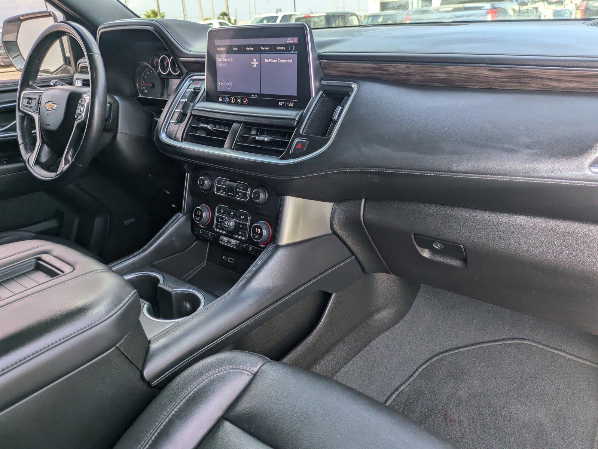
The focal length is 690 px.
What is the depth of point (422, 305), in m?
1.747
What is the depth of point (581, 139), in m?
1.123
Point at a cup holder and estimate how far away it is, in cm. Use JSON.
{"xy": [164, 297], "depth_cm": 151.9}
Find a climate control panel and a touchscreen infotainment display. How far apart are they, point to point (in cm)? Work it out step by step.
Climate control panel: at (234, 211), depth ≈ 155.1 cm
Touchscreen infotainment display: at (258, 66), depth ≈ 143.4 cm
Difference across the image ≈ 30.6 cm
Depth difference = 155.1 − 143.4 = 11.7 cm
Distance = √(difference across the image² + depth difference²) = √(30.6² + 11.7²) = 32.8 cm
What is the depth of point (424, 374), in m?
1.612
